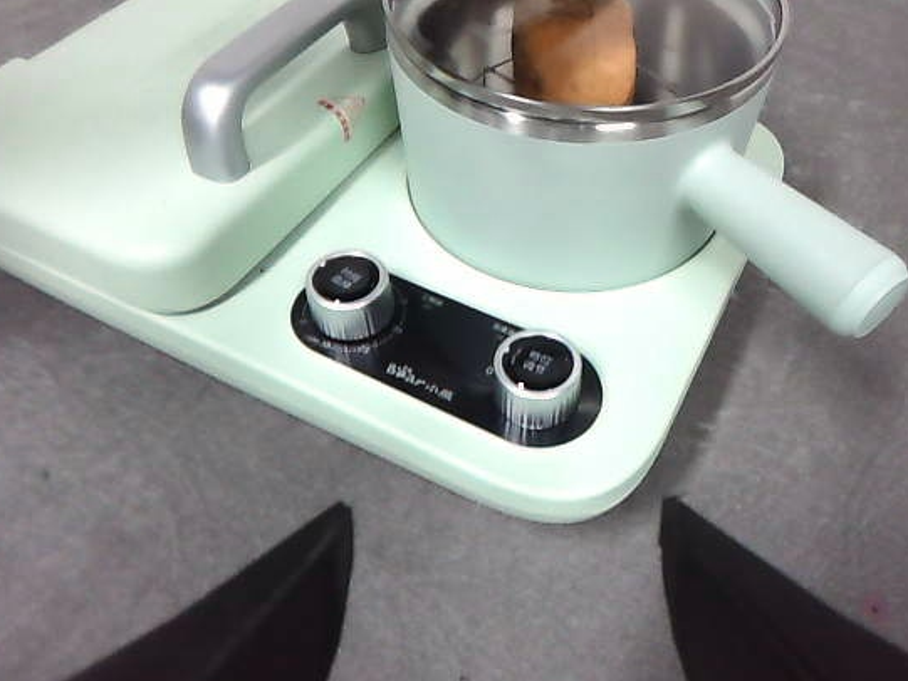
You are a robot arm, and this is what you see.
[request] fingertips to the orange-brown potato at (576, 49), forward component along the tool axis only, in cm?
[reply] 22.1 cm.
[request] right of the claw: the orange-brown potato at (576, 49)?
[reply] Yes.
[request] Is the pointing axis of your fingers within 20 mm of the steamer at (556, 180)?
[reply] No.
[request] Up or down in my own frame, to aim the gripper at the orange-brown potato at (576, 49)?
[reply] Up.
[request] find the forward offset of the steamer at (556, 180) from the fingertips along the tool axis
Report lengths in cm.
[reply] 17.9 cm.
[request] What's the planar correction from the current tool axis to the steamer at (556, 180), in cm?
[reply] Right 2.0 cm, then up 2.8 cm.
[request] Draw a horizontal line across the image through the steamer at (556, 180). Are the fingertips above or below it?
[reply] Below.
